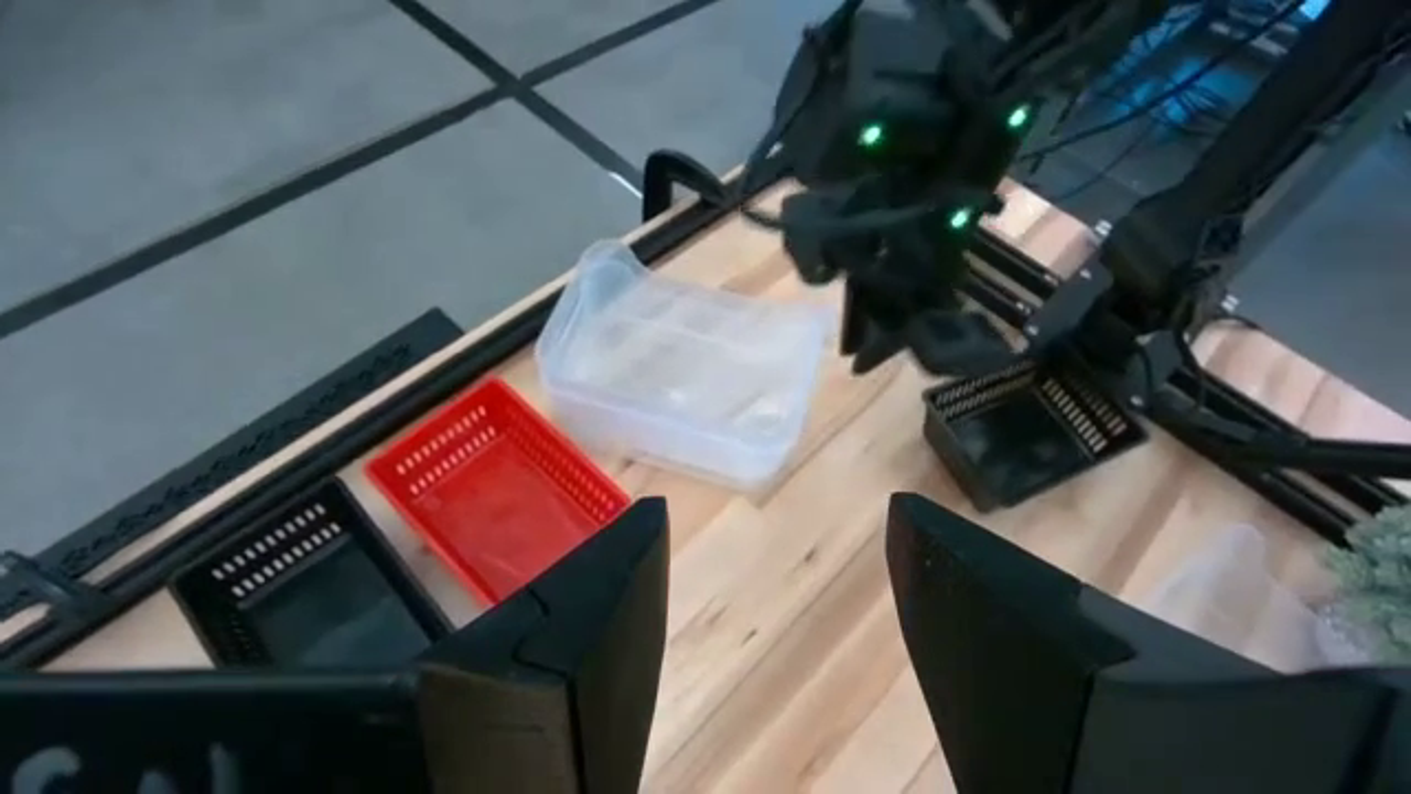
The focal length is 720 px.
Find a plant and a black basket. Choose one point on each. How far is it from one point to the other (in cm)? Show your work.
Plant: at (1370, 565), depth ≈ 48.7 cm
Black basket: at (300, 596), depth ≈ 49.3 cm
Gap in the image plane ≈ 74.0 cm
Depth gap = 49.3 - 48.7 = 0.6 cm
Distance = √(gap in the image plane² + depth gap²) = √(74.0² + 0.6²) = 74.0 cm
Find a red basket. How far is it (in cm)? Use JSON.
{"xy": [488, 481], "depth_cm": 54.9}
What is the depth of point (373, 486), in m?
0.547
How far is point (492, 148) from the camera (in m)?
2.014
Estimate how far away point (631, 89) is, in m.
2.210
